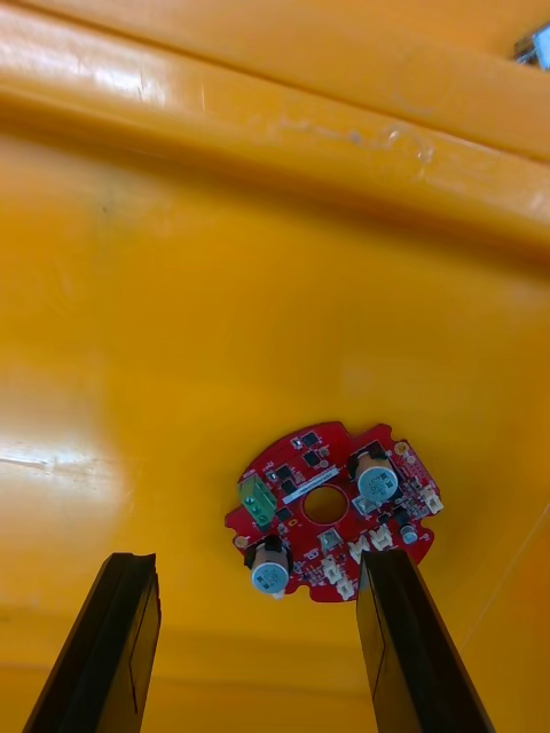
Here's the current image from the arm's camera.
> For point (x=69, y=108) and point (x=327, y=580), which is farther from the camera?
Point (x=327, y=580).
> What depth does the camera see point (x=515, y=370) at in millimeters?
~188 mm.
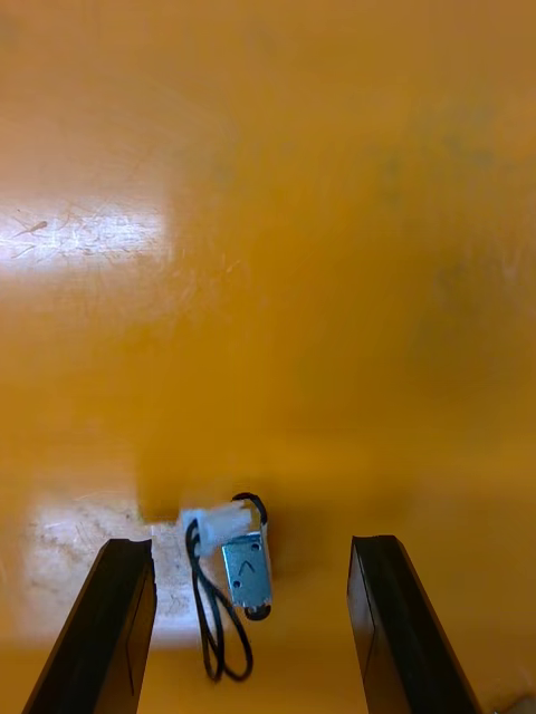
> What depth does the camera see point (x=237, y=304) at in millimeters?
~101 mm.
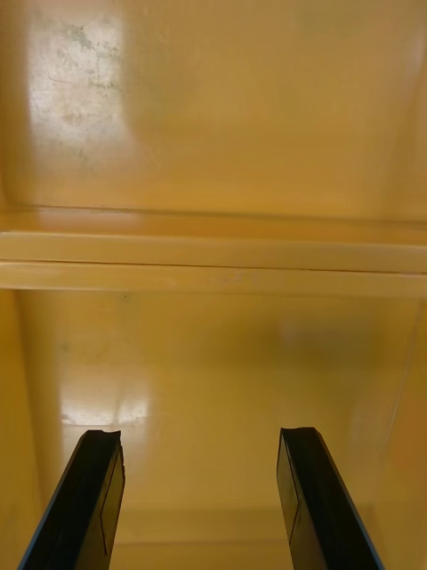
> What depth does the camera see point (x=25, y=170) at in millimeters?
~224 mm.
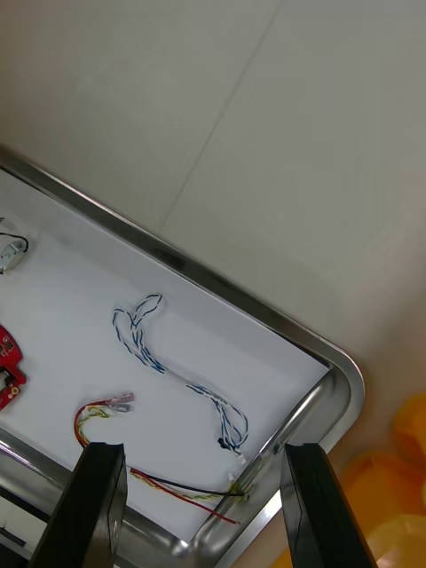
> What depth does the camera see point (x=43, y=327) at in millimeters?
~278 mm.
